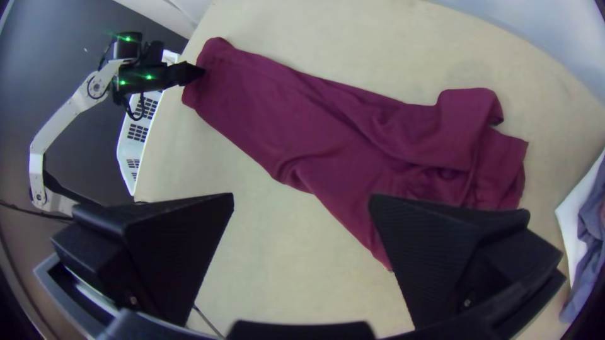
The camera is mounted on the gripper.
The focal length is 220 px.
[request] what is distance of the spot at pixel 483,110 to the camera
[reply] 16.3 cm
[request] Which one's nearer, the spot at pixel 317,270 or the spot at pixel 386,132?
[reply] The spot at pixel 386,132
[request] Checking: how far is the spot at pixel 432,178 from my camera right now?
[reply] 18.4 cm
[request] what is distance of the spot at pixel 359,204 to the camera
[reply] 21.9 cm
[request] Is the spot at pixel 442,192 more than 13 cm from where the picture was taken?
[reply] Yes
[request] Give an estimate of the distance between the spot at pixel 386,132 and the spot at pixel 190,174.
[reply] 39.9 cm
